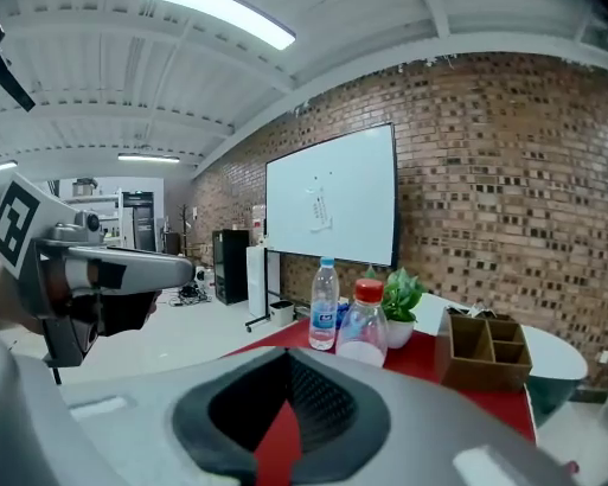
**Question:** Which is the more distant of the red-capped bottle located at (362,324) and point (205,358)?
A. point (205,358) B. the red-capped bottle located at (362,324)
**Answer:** A. point (205,358)

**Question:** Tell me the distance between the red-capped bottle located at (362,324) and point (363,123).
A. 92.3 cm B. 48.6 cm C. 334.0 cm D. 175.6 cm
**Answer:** D. 175.6 cm

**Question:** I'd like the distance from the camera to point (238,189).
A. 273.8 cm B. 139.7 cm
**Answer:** A. 273.8 cm

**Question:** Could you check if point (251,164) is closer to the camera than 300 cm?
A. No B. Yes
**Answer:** B. Yes

